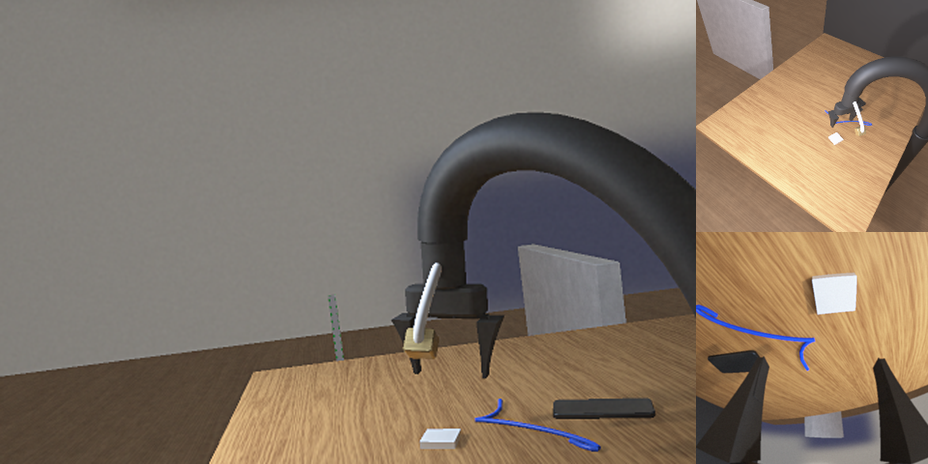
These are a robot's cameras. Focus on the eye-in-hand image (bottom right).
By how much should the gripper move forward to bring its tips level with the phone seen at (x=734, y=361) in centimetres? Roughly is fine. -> 8 cm
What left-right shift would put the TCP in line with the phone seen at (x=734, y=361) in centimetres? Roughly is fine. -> Left: 18 cm
